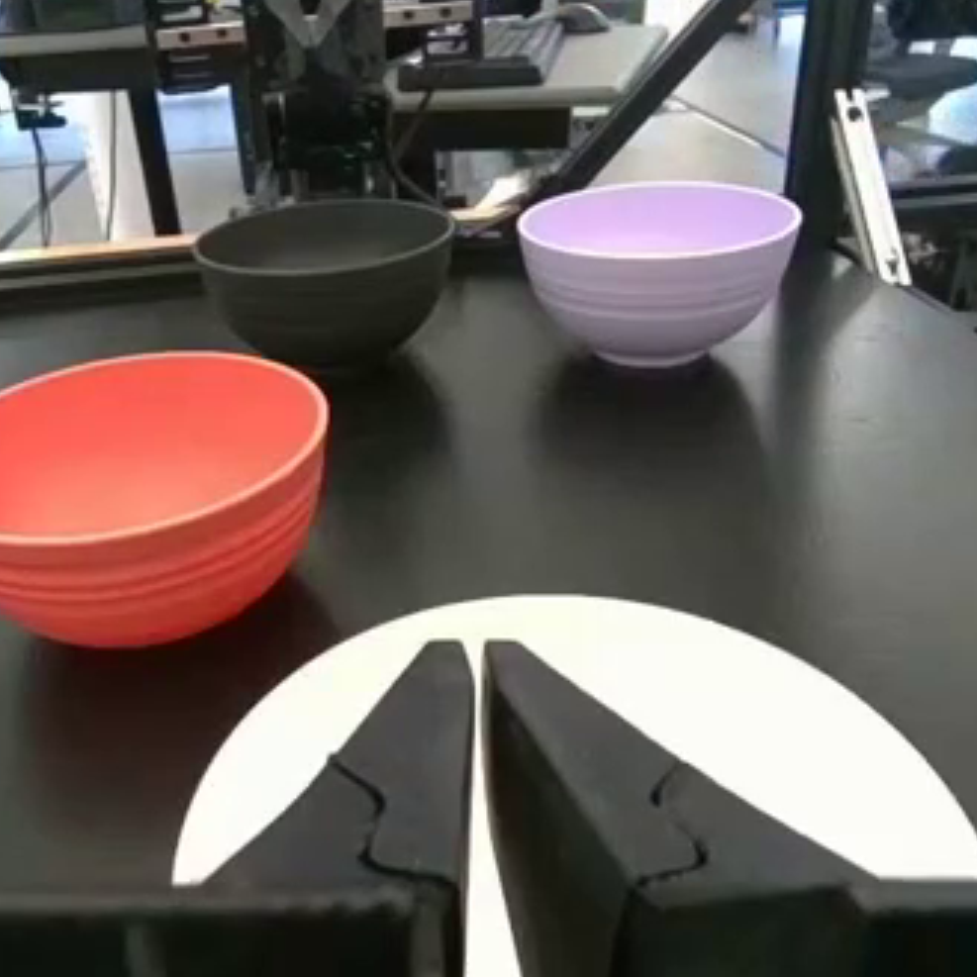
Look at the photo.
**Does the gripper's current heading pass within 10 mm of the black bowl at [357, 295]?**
no

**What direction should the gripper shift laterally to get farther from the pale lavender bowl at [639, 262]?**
left

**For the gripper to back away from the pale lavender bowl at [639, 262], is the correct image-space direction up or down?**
down

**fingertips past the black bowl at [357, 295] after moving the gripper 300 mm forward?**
no

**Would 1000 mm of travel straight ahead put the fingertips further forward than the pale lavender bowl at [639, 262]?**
yes

